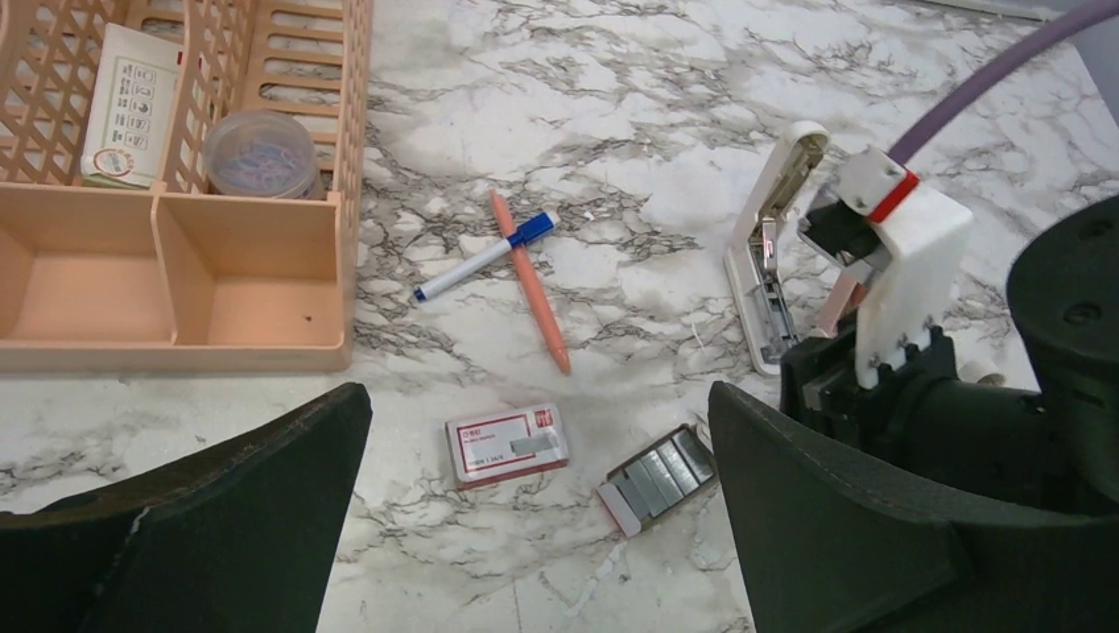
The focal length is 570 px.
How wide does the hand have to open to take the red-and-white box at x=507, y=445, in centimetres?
3.7 cm

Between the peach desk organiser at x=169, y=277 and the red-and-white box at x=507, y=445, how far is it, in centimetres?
19.7 cm

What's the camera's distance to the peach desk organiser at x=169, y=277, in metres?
0.282 m

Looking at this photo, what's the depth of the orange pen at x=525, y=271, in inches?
15.3 in

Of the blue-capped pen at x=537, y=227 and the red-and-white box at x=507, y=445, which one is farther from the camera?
the blue-capped pen

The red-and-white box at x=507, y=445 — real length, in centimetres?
6.6 cm

